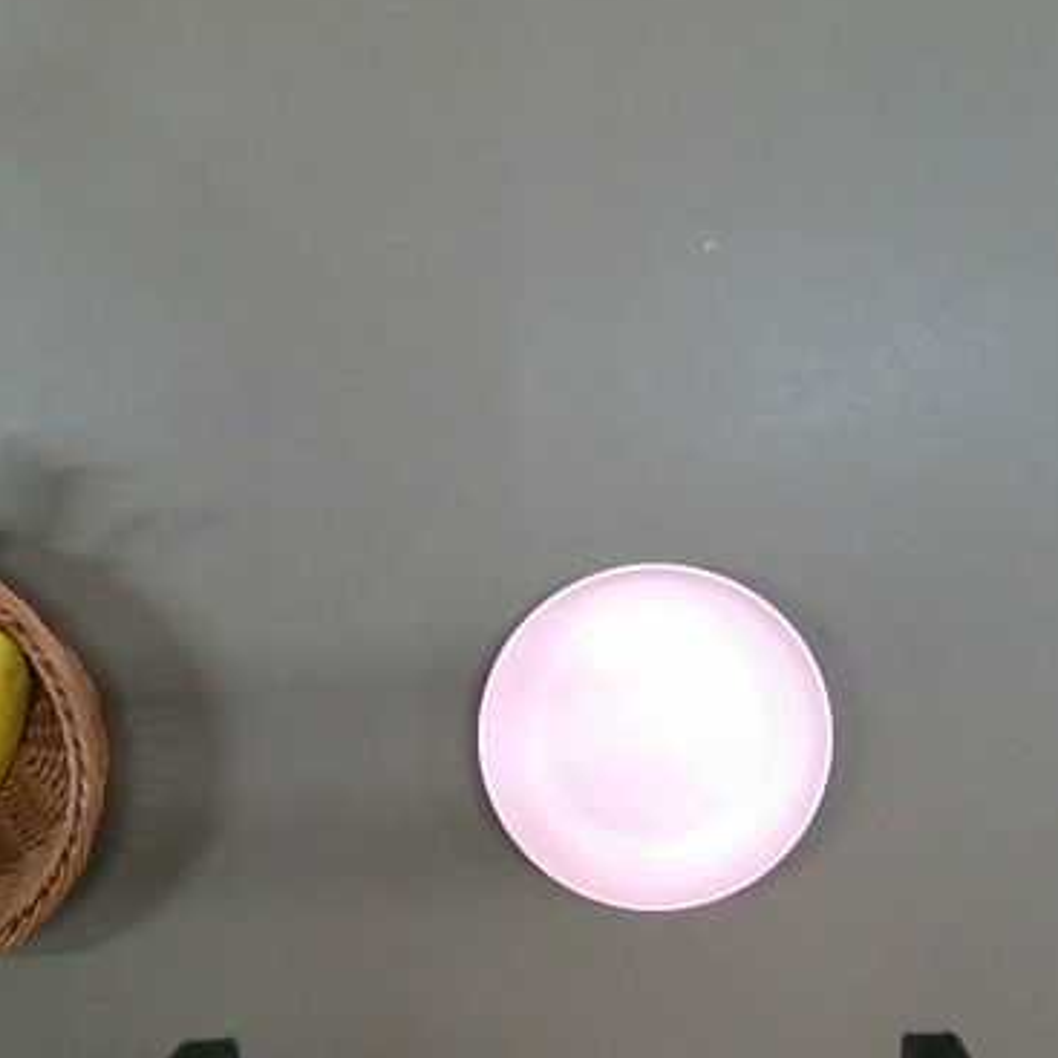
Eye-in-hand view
the pink plate span across ... 19.5cm
